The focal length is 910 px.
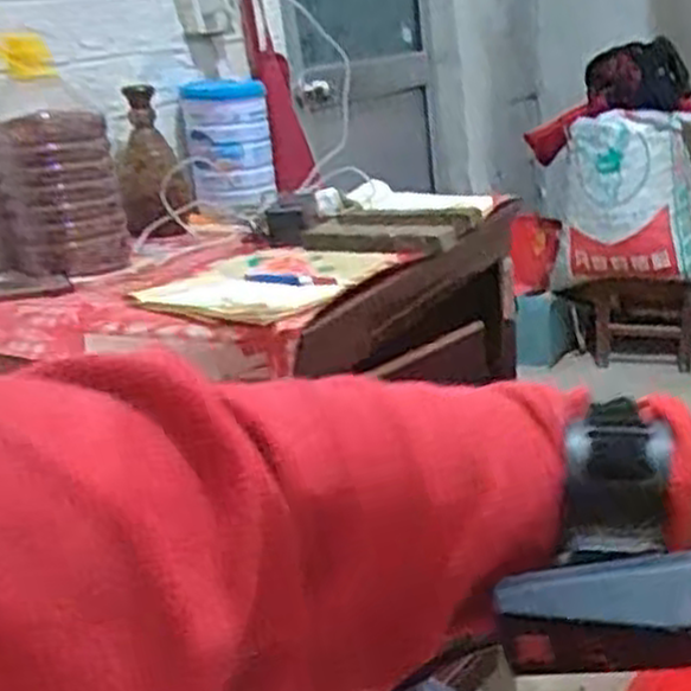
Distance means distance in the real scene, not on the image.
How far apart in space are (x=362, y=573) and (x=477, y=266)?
1097 millimetres

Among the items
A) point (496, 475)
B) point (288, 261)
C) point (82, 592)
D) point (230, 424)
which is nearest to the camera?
point (82, 592)

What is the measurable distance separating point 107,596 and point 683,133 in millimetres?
2424

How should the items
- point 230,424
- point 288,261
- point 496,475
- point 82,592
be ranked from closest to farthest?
point 82,592
point 230,424
point 496,475
point 288,261

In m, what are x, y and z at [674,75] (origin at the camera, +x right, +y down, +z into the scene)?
(0.860, -0.694, 2.405)

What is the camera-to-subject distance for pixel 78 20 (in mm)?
1505

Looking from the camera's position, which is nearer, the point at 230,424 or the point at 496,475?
the point at 230,424

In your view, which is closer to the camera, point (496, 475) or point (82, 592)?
point (82, 592)

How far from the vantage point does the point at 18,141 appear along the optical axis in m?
1.19

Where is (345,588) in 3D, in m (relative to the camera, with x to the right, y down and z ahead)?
(0.000, 0.076, 0.282)

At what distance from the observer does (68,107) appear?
1235 mm

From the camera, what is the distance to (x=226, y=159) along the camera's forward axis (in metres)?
1.53

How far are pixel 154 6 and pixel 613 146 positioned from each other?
1339 millimetres

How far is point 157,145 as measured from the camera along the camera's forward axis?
140.1cm

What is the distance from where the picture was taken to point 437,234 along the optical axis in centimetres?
115.4

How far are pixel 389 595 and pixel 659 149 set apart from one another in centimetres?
233.6

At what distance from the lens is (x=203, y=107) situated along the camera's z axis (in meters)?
1.48

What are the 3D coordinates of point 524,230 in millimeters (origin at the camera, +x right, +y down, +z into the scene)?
(532, -330, 2723)

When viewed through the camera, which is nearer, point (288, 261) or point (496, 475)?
point (496, 475)

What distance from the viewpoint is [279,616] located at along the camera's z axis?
28.4cm

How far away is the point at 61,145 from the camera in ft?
3.83

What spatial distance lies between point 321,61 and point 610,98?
40.18 inches

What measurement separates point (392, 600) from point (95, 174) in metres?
0.98
